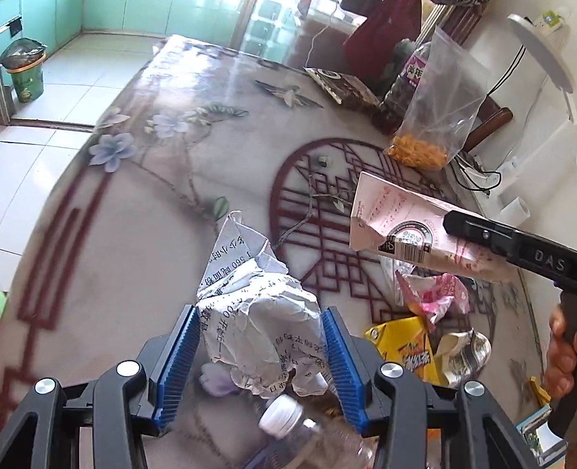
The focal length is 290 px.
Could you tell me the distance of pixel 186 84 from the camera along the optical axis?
1.325ft

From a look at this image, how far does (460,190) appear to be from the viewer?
0.586 m

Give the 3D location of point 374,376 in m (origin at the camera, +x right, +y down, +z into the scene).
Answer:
(0.026, 0.041, 0.076)

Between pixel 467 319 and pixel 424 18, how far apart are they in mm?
1129

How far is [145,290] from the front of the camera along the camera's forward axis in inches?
8.87

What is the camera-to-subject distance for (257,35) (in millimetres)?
928

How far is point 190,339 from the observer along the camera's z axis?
0.322 ft

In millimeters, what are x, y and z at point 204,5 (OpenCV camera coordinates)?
(-618, -1856, 1753)

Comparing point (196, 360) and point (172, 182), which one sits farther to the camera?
point (172, 182)

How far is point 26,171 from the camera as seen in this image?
914 millimetres

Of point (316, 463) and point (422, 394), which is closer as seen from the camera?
point (422, 394)

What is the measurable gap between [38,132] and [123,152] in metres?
1.392

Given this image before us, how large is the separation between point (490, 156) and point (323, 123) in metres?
0.587

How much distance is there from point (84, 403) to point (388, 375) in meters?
0.086

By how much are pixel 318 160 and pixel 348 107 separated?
211mm

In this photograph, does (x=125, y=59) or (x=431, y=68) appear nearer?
(x=431, y=68)

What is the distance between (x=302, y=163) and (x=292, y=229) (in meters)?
0.117

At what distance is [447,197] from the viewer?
1.753 feet

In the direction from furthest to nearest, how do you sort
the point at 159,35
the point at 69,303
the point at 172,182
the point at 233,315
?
1. the point at 159,35
2. the point at 172,182
3. the point at 69,303
4. the point at 233,315

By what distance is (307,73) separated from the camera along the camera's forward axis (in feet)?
1.924

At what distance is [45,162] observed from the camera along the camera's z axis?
97.8cm

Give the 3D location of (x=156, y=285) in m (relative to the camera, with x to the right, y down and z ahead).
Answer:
(-0.113, 0.044, 0.232)

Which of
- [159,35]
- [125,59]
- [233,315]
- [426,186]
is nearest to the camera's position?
[233,315]
